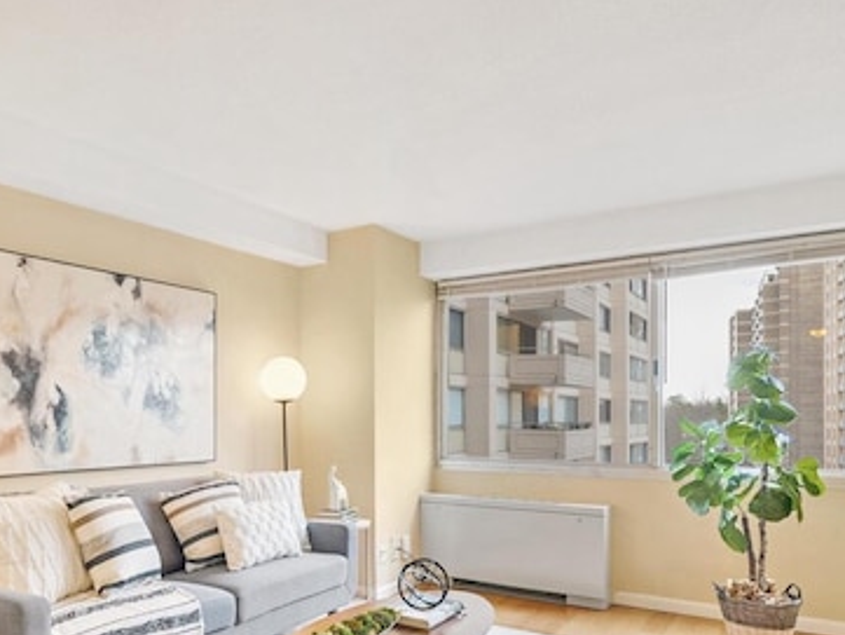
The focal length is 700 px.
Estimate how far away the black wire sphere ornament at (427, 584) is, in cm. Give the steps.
Edge pixels: (396, 584), (451, 584)
Real span ~ 22.5 cm
Apparent span = 451 - 396 = 55 px
Distance from the camera = focal length * real span / apparent span = 700 * 22.5 / 55 = 286.4 cm
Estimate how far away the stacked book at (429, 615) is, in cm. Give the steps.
Edge pixels: (397, 619), (462, 612)
Real span ~ 25.3 cm
Apparent span = sqrt((462 - 397)**2 + (619 - 612)**2) = 65 px
Distance from the camera = focal length * real span / apparent span = 700 * 25.3 / 65 = 272.5 cm
